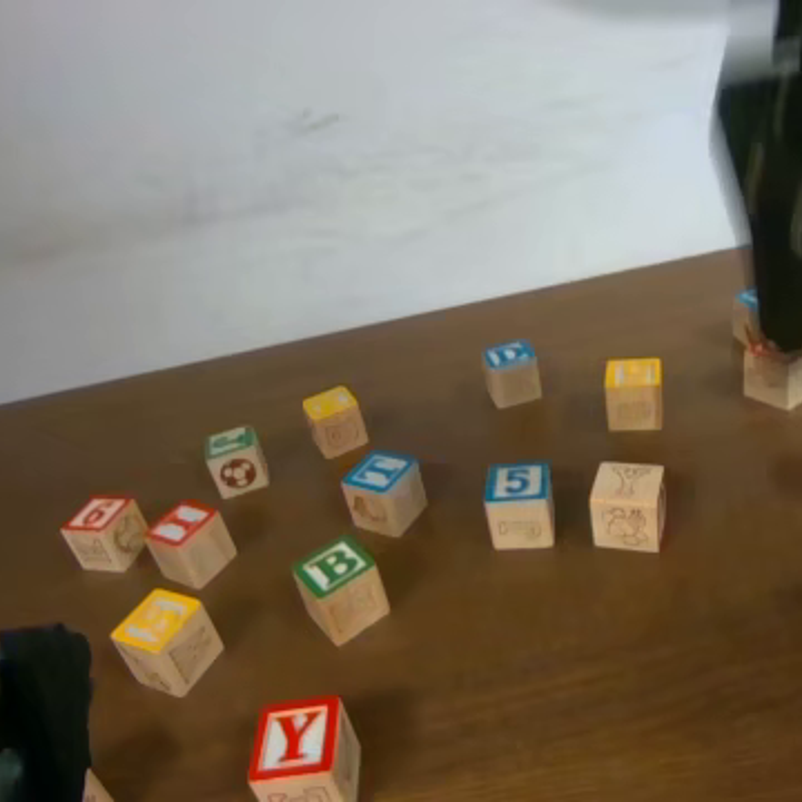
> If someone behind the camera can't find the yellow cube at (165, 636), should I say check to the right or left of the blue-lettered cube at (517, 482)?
left
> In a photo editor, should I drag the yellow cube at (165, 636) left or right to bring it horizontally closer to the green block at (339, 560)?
right
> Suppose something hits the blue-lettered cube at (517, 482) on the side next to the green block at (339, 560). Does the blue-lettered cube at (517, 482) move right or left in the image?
right
